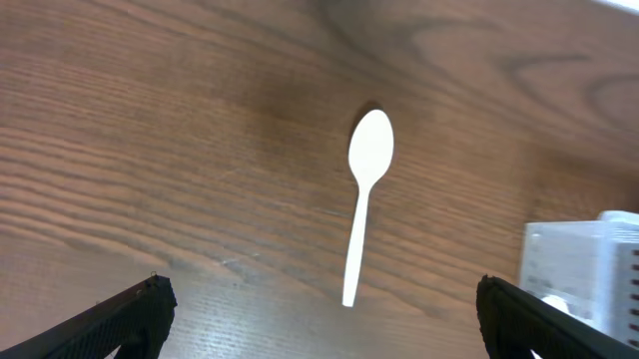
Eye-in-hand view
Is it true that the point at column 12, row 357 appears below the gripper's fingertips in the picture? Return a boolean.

True

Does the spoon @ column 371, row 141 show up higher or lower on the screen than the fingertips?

Higher

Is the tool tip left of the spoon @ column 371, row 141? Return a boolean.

True

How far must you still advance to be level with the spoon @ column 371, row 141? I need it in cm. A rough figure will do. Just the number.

21

